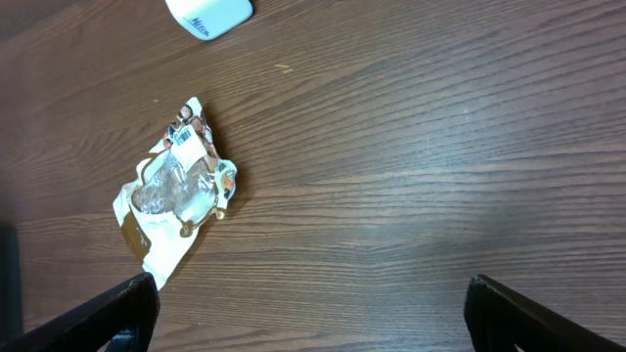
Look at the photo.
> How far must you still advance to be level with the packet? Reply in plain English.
Around 28.0 centimeters forward.
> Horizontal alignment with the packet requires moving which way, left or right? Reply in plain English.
That's left.
